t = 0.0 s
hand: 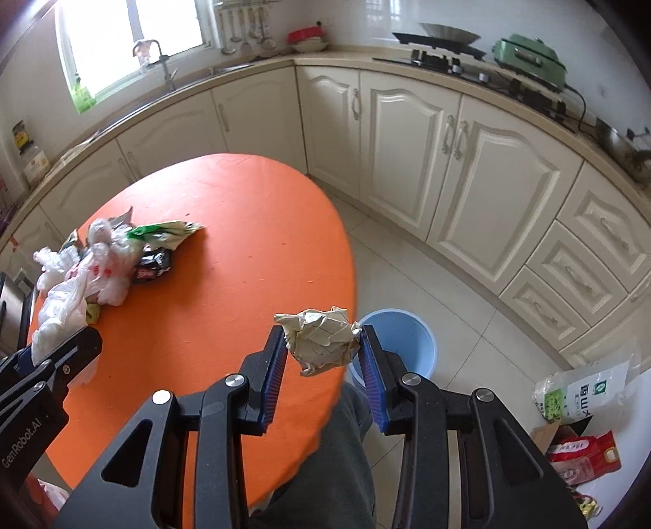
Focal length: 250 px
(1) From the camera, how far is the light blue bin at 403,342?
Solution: Depth: 28.4 inches.
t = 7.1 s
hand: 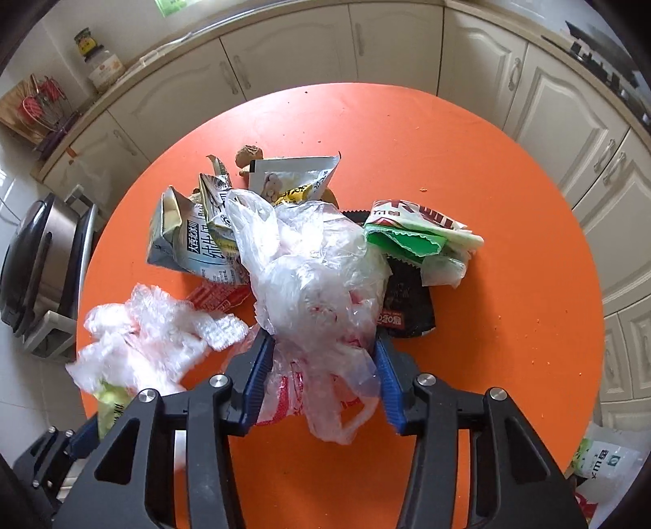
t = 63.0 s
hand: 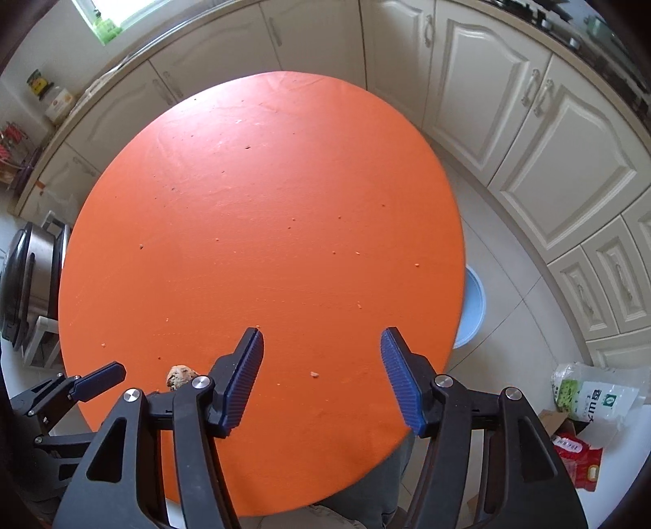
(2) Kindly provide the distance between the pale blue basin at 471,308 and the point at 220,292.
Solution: Close to 24.8 inches.
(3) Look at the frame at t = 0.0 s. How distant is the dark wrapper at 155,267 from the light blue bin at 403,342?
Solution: It's about 27.5 inches.
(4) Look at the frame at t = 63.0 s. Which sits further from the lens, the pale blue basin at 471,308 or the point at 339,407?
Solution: the pale blue basin at 471,308
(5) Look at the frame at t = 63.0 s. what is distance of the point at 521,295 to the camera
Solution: Around 28.2 inches.
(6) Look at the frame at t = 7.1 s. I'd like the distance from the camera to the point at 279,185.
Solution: Looks like 5.9 inches.
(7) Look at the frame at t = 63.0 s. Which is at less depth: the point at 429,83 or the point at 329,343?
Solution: The point at 329,343 is in front.
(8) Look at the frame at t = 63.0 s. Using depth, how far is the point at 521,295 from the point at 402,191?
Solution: Looks like 35.2 inches.
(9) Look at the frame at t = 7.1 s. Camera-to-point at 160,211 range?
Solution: About 5.2 inches.
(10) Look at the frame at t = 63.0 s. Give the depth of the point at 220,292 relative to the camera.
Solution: Estimated at 7.0 inches.
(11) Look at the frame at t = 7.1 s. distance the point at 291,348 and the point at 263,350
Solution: Roughly 0.5 inches in a straight line.
